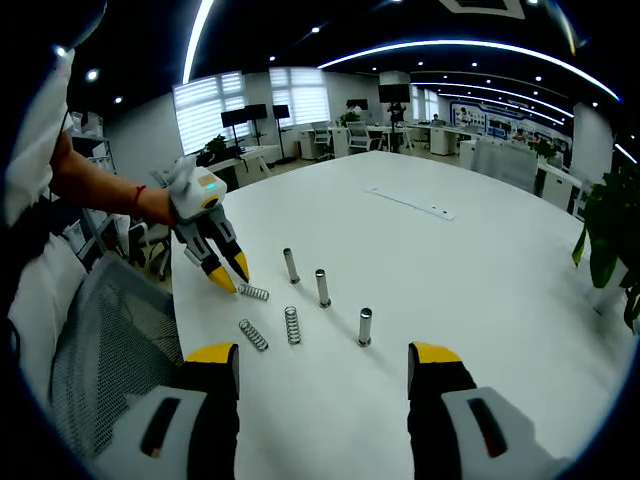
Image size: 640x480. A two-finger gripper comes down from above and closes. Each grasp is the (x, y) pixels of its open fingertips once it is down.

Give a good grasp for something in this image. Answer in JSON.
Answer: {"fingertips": [[243, 304], [259, 282]]}

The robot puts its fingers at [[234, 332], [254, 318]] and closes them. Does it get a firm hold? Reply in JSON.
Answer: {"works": true}

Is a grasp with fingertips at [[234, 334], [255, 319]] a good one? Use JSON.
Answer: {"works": true}

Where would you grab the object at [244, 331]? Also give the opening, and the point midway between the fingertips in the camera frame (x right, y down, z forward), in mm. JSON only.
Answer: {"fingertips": [[242, 344], [264, 327]], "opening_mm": 38, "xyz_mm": [-92, 116, 247]}

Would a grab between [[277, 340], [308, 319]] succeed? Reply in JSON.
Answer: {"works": false, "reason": "slips"}

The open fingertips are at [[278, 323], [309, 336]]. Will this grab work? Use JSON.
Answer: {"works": false, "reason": "slips"}

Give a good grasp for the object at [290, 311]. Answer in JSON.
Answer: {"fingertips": [[282, 327], [303, 322]]}

